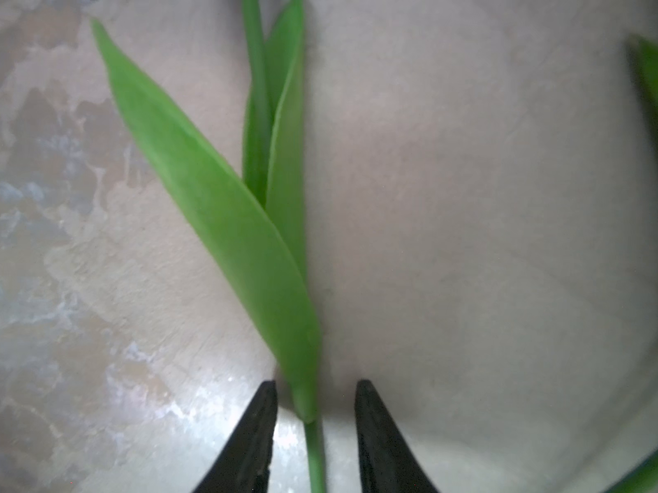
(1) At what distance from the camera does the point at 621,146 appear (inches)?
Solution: approx. 3.5 inches
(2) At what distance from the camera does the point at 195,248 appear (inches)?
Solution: approx. 3.8 inches
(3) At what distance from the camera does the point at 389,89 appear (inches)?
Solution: approx. 3.6 inches
